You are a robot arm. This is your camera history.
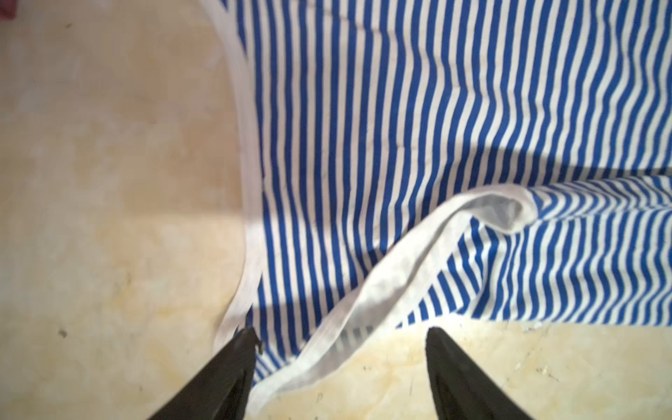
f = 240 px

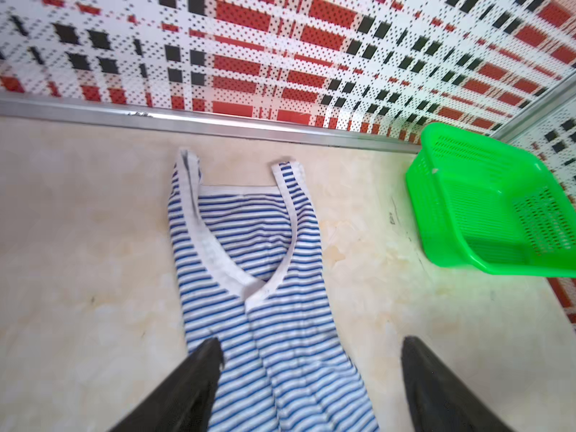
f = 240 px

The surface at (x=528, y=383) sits 36.7 cm from the camera.
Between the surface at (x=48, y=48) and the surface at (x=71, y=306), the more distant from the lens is the surface at (x=48, y=48).
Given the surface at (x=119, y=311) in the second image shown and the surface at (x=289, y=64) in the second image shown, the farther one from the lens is the surface at (x=289, y=64) in the second image shown.
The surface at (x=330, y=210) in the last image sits 39.3 cm from the camera.
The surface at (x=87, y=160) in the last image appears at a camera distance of 31.6 cm.
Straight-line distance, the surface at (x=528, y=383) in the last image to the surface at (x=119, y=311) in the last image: 59.9 cm.
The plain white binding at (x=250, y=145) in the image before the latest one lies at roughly 14.9 cm from the camera.
